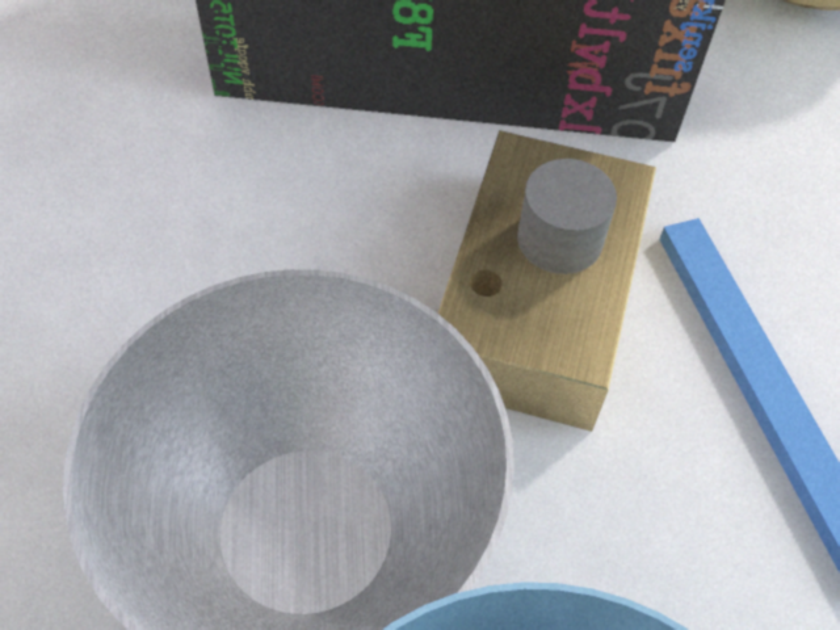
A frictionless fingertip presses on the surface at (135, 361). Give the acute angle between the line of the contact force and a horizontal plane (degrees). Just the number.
9
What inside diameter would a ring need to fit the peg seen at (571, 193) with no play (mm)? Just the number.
23
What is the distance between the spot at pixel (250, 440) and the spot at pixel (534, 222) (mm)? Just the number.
88
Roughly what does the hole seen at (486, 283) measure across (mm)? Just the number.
8
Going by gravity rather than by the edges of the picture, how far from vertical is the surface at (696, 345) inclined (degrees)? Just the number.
90
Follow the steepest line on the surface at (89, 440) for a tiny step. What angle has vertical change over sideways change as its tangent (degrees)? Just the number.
80
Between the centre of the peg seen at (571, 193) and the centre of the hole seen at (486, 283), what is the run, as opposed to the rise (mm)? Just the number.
25
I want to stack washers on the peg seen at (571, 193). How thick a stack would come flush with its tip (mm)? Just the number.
19
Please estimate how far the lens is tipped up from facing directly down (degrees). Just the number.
32
